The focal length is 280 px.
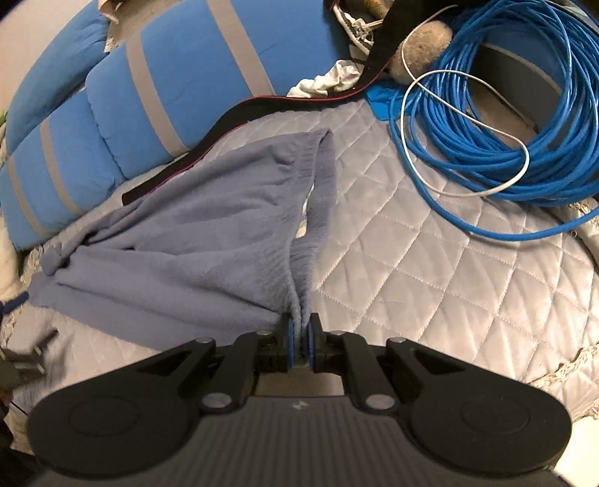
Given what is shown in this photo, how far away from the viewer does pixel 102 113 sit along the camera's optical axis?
18.36 inches

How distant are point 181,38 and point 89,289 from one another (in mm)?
482

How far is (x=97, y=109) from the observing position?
1.512 feet

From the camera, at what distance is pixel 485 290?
6.82 inches

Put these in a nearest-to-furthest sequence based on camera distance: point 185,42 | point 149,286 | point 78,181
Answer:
point 149,286 < point 185,42 < point 78,181

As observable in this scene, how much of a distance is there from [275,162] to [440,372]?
32.1cm

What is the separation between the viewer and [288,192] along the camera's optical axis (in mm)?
292

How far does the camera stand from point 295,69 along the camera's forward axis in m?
0.423

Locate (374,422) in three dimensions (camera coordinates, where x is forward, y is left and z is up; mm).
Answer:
(49, -16, -35)

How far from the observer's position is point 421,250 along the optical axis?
0.699ft

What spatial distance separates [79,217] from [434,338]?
877mm

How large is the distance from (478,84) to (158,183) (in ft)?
1.899

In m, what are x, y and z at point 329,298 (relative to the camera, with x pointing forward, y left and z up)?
(0.216, -0.025, -0.035)

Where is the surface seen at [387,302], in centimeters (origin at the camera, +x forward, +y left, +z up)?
(19.7, -6.6, -3.7)

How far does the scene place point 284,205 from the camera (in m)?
0.272

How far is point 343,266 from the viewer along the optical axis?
0.752 feet

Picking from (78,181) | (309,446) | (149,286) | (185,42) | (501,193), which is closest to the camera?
(309,446)

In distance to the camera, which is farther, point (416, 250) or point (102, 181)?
point (102, 181)

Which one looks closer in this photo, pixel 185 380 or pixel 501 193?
pixel 185 380

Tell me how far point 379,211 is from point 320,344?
18.5cm

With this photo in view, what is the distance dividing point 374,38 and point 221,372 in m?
0.474

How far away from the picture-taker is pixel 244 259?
22.1 centimetres

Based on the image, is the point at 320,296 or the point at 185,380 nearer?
the point at 185,380
